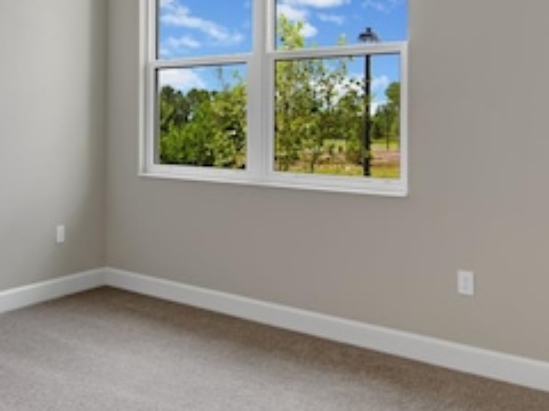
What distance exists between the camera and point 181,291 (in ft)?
13.6

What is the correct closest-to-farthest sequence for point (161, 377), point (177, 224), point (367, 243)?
1. point (161, 377)
2. point (367, 243)
3. point (177, 224)

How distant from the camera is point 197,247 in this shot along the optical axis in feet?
13.4

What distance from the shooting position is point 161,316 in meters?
3.86

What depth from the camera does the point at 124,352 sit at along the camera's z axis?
3.23 meters

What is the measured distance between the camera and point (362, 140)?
357 centimetres

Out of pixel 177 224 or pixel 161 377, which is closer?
pixel 161 377

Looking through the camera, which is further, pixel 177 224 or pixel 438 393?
pixel 177 224

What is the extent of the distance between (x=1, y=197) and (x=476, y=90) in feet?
8.70

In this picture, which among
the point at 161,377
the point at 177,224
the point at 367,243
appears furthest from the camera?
the point at 177,224

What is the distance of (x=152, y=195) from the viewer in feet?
13.9

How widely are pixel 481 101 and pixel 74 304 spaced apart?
8.49 feet

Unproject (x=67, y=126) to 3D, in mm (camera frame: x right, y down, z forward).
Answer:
(-1394, -529, 4090)

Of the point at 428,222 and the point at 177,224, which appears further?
the point at 177,224

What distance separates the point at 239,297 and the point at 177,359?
818 millimetres

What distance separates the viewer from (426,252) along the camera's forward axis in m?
3.36

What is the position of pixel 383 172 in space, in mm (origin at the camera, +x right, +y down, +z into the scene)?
(537, -196, 3534)

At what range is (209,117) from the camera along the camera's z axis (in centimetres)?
412

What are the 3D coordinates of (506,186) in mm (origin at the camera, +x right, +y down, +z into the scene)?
(1010, -114, 3157)

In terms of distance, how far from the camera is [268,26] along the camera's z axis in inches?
150

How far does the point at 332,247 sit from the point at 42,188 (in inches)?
72.0

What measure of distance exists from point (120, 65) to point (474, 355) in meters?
2.75

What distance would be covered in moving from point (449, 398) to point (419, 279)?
0.60m
